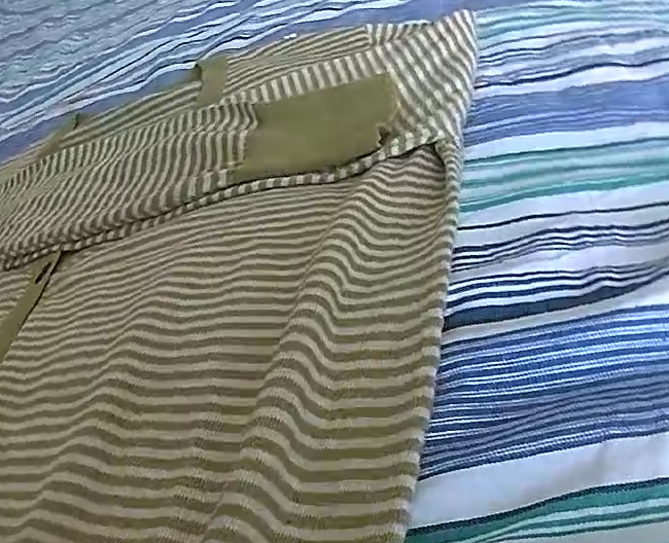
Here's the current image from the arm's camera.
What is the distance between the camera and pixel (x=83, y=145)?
Maybe 0.456 m.
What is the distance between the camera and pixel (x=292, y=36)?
Maybe 0.476 m.
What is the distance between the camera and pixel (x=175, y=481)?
Maybe 0.185 m.
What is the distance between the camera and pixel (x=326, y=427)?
Maybe 0.181 m.
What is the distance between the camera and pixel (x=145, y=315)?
Maybe 0.250 m.
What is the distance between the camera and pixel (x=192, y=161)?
Maybe 0.388 m.
